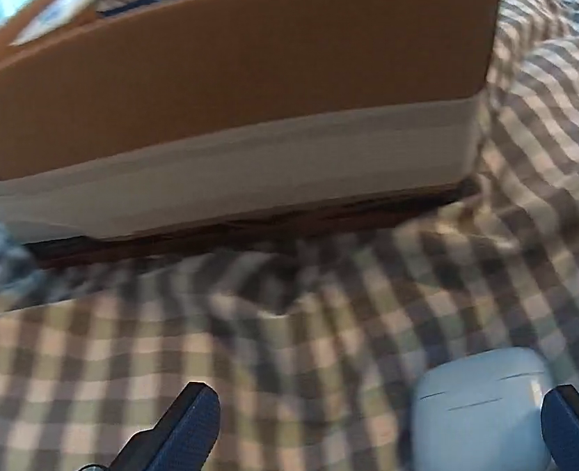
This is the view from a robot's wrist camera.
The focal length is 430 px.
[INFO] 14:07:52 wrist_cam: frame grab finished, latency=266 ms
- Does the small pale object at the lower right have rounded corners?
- Yes, it does
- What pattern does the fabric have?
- A checked pattern
- does the pale earbud case near 481,441 sit further than 7 cm away from the lens
Return a boolean.
- True
- From this vantage point, how far off is the spot at 120,218? Use a full sentence.
- Relative to the camera, the spot at 120,218 sits at a depth of 16.5 cm.
- Is the spot at 107,202 or is the spot at 548,439 the farther one from the camera? Use a full sentence.
- Given the spot at 107,202 and the spot at 548,439, the farther one from the lens is the spot at 107,202.
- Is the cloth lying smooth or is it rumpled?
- The cloth is rumpled, with folds and creases in it.
- please estimate depth for the spot at 426,429
Use a full sentence.
- The range from the camera to the spot at 426,429 is 12.2 cm.
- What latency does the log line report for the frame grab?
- 266 ms
